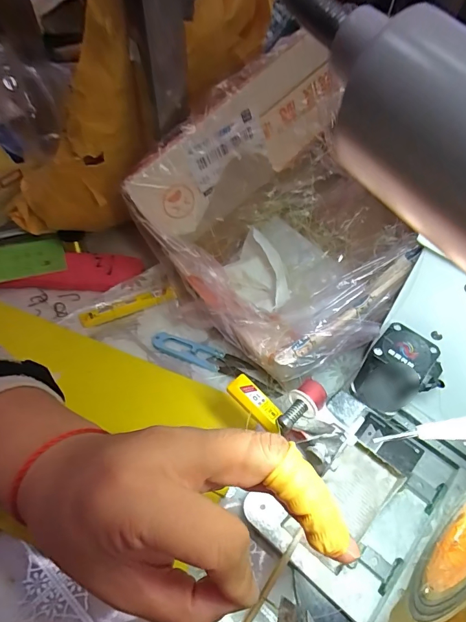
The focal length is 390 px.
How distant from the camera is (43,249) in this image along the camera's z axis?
0.468 metres

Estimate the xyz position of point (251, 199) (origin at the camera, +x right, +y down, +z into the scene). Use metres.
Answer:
(0.021, -0.105, 0.404)

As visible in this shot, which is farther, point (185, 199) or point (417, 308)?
point (185, 199)

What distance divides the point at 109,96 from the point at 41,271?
19.9 cm

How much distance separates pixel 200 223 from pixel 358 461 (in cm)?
25.8

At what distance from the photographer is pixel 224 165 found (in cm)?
37.3

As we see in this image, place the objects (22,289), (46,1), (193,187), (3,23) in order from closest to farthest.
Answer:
(193,187) < (22,289) < (3,23) < (46,1)

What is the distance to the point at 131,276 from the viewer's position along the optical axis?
0.438m

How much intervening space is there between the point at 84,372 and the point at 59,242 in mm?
173

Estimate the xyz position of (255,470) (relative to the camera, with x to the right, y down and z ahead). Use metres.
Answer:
(0.009, 0.059, 0.139)

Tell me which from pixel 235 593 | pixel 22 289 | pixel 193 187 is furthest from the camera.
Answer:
pixel 22 289

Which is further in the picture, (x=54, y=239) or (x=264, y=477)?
(x=54, y=239)

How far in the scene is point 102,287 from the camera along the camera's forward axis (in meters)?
0.442

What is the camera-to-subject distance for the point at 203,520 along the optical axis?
129 mm

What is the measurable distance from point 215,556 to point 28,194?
1.385 feet

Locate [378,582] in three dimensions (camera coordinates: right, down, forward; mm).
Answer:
(100, 187, 241)

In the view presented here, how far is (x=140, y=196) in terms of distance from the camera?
0.351m

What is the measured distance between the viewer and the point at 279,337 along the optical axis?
305 mm

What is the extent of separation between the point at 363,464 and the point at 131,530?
0.746 ft

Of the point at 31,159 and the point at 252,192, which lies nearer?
the point at 252,192

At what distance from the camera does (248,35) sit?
0.459 m

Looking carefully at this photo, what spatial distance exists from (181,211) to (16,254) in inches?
8.10

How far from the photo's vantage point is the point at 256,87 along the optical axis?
347mm
